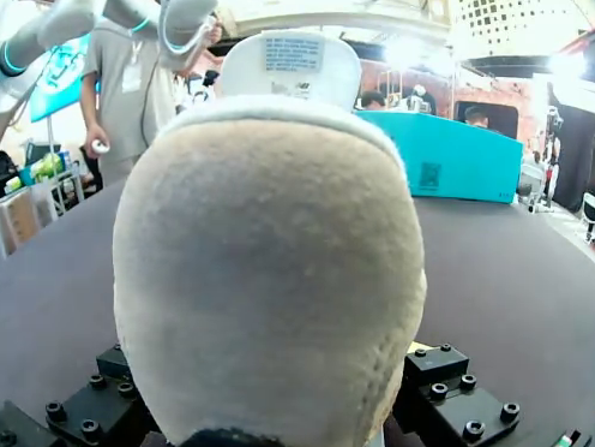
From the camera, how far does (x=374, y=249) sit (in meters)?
0.047

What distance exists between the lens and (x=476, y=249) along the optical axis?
0.237 metres

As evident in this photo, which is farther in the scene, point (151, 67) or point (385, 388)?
point (151, 67)

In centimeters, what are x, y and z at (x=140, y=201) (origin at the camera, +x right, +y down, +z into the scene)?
(-3.2, -0.5, 4.4)

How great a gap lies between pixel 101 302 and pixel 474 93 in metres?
6.955

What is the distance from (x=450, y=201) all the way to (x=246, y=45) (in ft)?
1.345

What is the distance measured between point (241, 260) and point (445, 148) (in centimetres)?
43.3

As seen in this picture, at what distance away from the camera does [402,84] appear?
16.626 feet

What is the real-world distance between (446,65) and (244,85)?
22.305 ft

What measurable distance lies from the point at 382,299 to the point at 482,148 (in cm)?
47.9

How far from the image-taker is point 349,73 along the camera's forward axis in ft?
0.400

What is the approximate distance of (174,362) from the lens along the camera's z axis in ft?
0.134

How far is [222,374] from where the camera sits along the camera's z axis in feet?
0.132

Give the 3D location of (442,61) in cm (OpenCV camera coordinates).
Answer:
(350.7, -394.4, 443.1)

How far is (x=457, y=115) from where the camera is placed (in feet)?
15.034

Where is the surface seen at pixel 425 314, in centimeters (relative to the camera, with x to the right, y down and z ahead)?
(9.1, 6.1, 15.3)

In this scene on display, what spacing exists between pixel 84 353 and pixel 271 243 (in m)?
0.165

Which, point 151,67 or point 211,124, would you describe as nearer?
point 211,124

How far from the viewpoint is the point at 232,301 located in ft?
0.138

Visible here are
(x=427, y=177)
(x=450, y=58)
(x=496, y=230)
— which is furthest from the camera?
(x=450, y=58)

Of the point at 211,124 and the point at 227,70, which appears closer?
the point at 211,124

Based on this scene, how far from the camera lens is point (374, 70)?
515.4 cm

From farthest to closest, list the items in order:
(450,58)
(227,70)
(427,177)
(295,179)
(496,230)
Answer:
1. (450,58)
2. (427,177)
3. (496,230)
4. (227,70)
5. (295,179)
